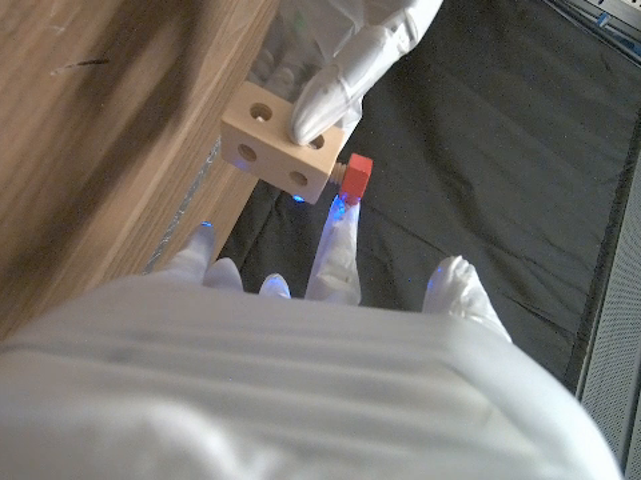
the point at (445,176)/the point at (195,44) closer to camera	point at (195,44)
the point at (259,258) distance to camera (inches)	24
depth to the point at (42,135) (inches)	6
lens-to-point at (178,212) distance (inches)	13
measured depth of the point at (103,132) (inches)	7
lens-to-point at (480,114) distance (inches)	30
